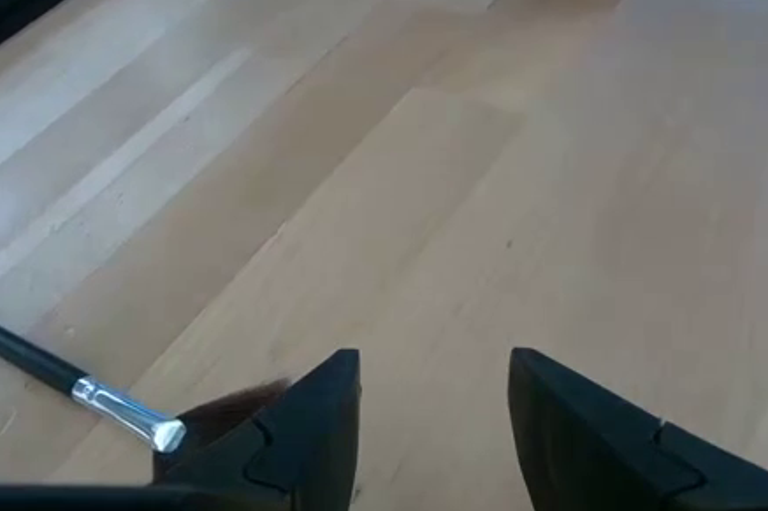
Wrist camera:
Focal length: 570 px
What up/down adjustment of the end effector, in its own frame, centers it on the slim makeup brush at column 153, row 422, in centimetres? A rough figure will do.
3 centimetres down
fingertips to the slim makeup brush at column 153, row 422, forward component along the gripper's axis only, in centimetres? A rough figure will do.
3 centimetres
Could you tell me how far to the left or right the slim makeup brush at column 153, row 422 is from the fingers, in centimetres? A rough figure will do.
7 centimetres left
